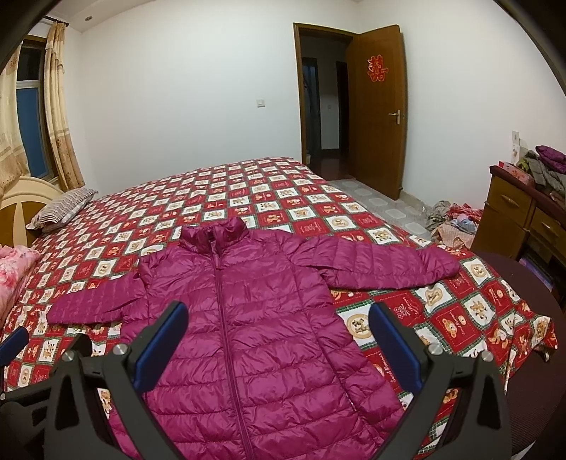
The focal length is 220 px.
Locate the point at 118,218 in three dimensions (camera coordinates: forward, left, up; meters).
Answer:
(0.830, 0.755, 0.107)

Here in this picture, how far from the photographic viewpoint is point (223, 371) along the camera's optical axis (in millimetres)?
267

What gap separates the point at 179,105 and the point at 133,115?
49.9 cm

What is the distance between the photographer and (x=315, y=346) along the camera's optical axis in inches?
11.24

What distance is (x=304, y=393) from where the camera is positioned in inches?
9.22

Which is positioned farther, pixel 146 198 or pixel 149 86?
pixel 149 86

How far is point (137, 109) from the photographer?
5.085ft

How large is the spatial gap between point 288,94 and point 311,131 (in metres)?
1.891

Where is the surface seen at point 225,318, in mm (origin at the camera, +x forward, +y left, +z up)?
(344, 88, -131)

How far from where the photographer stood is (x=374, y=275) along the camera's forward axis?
1.322 feet

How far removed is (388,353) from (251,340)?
25.8 centimetres

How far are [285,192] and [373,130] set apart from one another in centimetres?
202.5

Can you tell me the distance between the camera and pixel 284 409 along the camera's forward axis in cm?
21.7

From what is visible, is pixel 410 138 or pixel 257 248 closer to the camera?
pixel 257 248

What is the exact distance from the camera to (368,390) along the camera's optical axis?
0.220 m

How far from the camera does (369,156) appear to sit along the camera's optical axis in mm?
2391

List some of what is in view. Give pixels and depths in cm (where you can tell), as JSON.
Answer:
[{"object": "magenta quilted puffer jacket", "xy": [248, 318], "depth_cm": 33.9}, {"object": "open door", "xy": [379, 117], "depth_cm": 196.3}, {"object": "wooden dresser", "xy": [524, 216]}, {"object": "floor", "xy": [406, 216], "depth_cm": 183.0}]

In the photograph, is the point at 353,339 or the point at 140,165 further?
the point at 140,165
